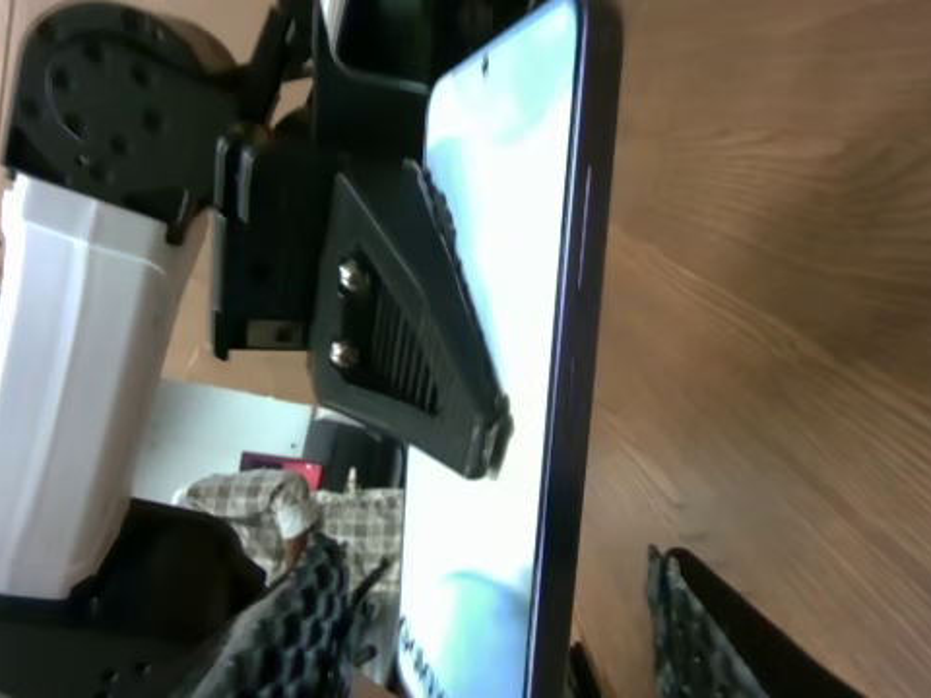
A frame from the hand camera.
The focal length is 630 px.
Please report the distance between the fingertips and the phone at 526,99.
roughly 7.9 cm
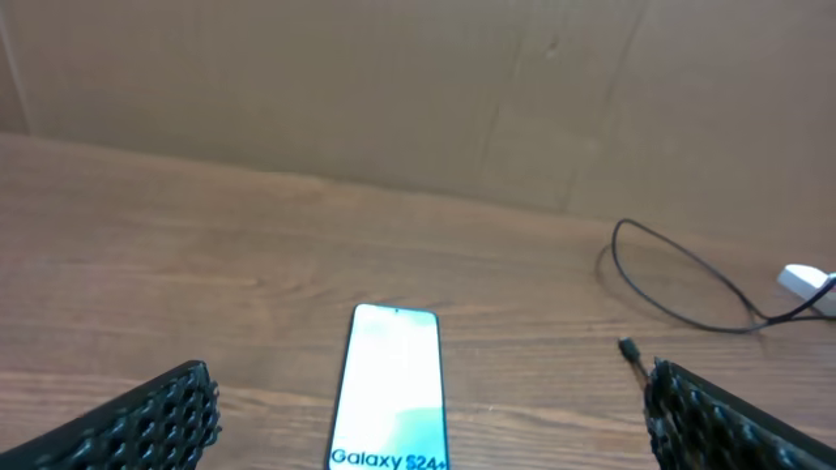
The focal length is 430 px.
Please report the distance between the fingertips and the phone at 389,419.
roughly 20.7 cm
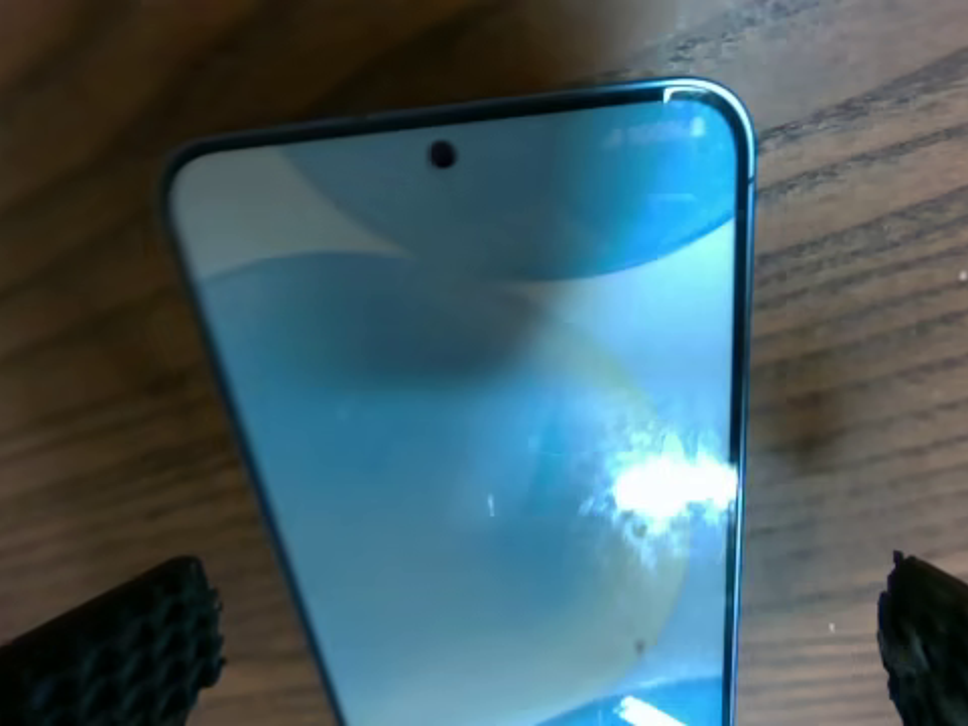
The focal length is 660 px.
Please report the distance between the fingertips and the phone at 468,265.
roughly 4.8 cm
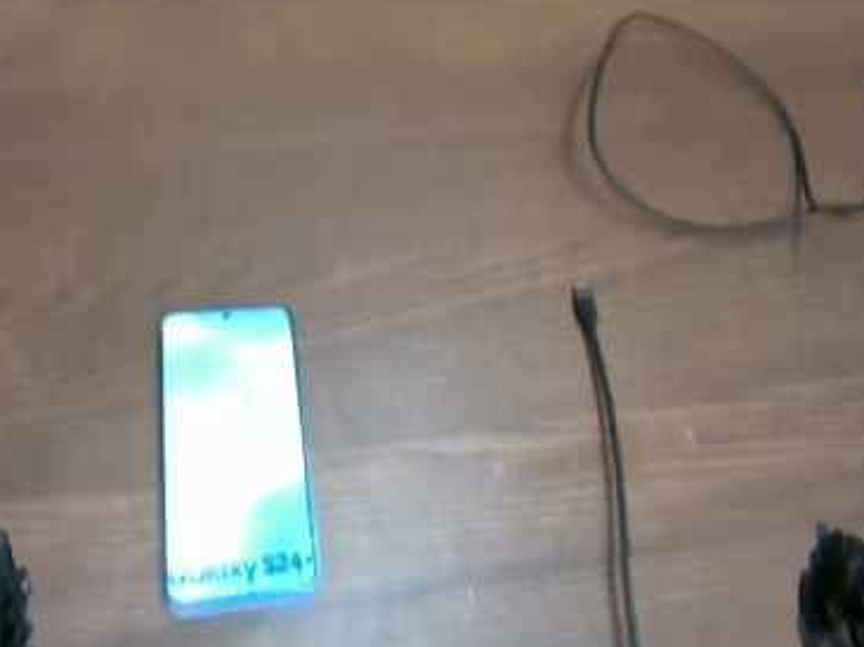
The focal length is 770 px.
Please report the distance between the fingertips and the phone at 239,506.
roughly 31.4 cm
